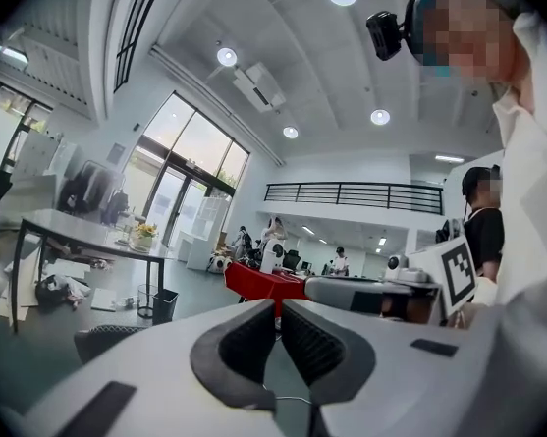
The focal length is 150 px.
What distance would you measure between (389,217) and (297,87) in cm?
495.0

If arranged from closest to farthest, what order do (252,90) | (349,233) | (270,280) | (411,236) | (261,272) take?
(270,280), (261,272), (411,236), (252,90), (349,233)

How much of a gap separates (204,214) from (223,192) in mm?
1464

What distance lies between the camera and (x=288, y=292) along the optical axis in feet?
4.347

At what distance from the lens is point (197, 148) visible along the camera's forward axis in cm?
431.4

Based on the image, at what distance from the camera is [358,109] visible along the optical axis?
3.961 meters

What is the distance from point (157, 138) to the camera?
10.834 feet

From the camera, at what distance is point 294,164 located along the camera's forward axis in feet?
20.410

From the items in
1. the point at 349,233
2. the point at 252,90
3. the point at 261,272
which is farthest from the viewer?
the point at 349,233

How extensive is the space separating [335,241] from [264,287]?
7176 mm

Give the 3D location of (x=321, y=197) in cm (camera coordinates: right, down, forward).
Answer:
(165.9, -72.1, 495.3)

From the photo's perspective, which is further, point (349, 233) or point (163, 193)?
point (349, 233)

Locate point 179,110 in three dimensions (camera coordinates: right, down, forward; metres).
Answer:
(-2.898, -3.349, 3.573)

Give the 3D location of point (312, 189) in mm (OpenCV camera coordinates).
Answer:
(1432, -1086, 5270)

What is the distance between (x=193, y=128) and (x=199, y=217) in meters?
2.927

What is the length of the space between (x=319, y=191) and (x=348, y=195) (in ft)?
3.359

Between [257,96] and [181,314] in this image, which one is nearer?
[181,314]

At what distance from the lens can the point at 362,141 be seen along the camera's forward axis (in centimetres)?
468.6

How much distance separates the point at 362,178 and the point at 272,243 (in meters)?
4.134

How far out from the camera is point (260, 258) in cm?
167.7

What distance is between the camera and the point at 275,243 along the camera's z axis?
1.888 metres

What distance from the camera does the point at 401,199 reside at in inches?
135.42

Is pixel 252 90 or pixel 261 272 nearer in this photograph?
pixel 261 272
